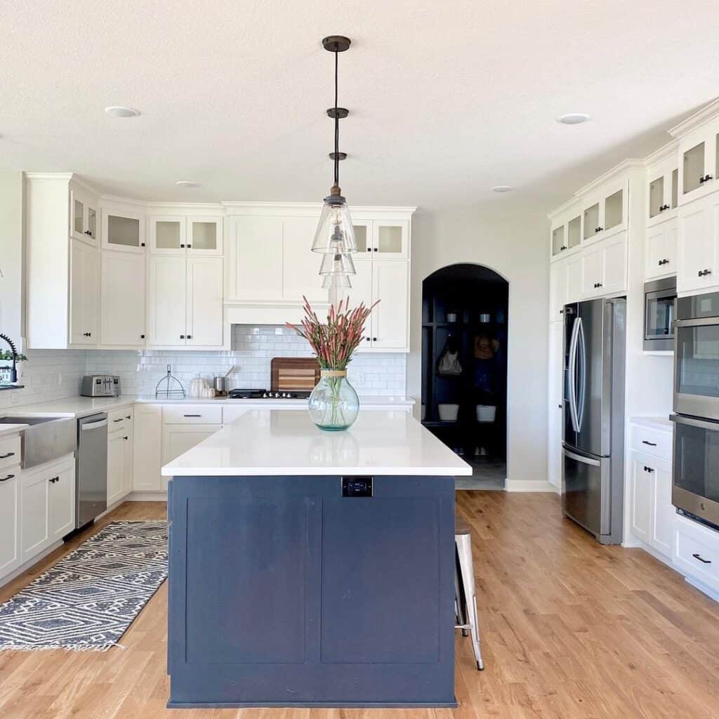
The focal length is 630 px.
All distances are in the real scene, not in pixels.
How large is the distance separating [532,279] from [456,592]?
3970 mm

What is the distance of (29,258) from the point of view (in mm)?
4711

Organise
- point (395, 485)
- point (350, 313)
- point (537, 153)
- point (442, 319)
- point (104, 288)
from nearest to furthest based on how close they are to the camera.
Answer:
point (395, 485) → point (350, 313) → point (537, 153) → point (104, 288) → point (442, 319)

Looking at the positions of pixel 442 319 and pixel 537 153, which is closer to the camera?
pixel 537 153

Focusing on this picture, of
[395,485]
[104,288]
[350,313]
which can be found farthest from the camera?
[104,288]

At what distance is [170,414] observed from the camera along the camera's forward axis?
540cm

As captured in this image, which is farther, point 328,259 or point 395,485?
point 328,259

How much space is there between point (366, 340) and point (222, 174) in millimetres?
1889

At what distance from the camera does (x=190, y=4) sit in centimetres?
234

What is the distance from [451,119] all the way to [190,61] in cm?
144

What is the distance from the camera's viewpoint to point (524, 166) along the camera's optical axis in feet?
14.4

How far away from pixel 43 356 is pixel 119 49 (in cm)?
307

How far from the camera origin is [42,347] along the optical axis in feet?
15.5

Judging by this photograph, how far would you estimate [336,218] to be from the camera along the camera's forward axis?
9.46 feet

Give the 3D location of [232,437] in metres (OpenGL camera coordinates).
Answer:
(-0.60, -0.37, -2.97)

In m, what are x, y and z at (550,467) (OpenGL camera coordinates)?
(1.80, -1.02, -5.88)

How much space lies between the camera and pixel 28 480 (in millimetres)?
3619

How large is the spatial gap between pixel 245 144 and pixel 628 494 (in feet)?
11.3

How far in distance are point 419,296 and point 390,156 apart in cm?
201

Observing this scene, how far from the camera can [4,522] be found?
3354 millimetres

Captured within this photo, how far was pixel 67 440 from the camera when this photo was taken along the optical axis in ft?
13.5

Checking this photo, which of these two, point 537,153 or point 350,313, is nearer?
point 350,313

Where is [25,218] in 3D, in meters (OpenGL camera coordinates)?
(-2.49, 1.05, -4.68)
